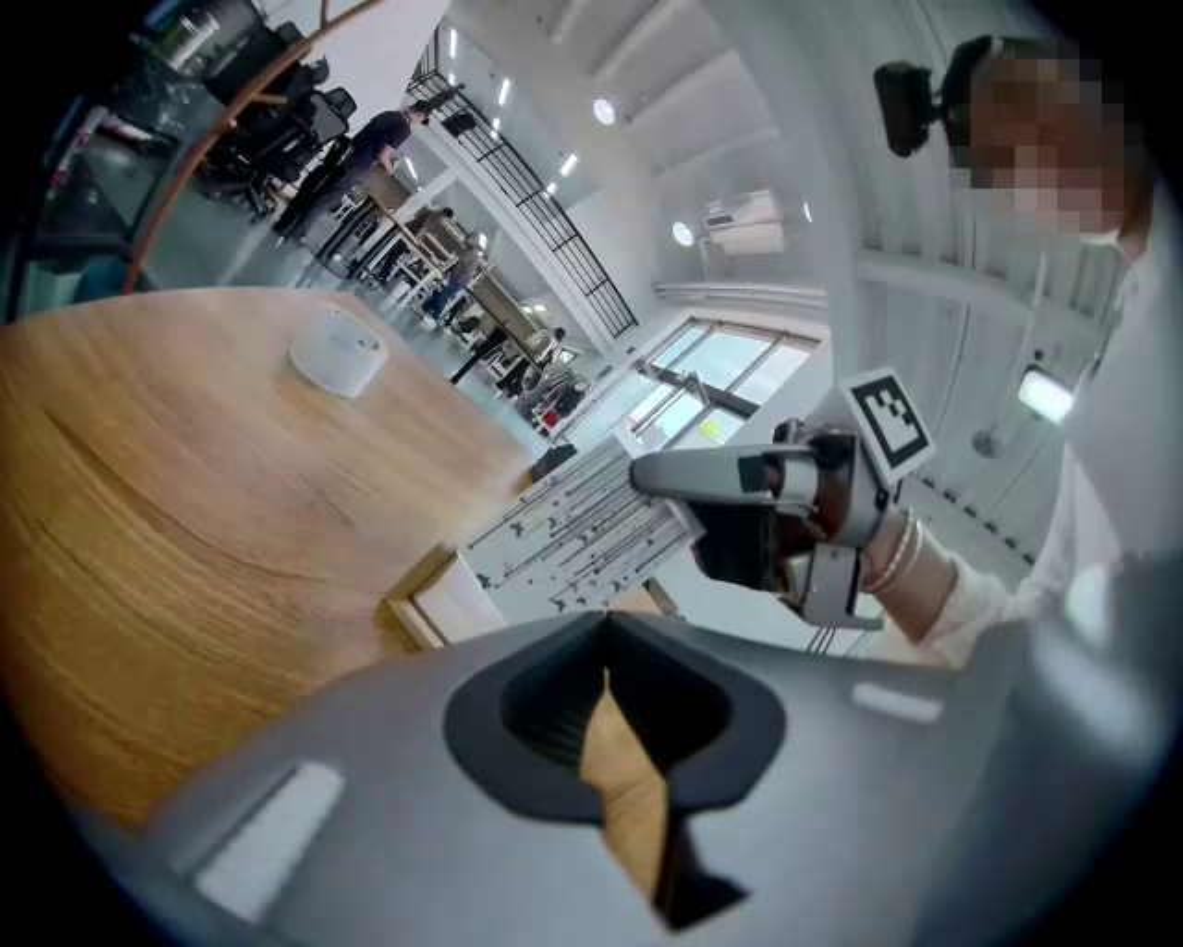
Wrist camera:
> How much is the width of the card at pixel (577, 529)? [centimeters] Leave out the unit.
11.4
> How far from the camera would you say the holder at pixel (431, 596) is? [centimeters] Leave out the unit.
15.2
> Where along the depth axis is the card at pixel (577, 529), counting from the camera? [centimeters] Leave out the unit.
16.9
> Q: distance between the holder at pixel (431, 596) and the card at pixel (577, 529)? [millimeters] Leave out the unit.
102
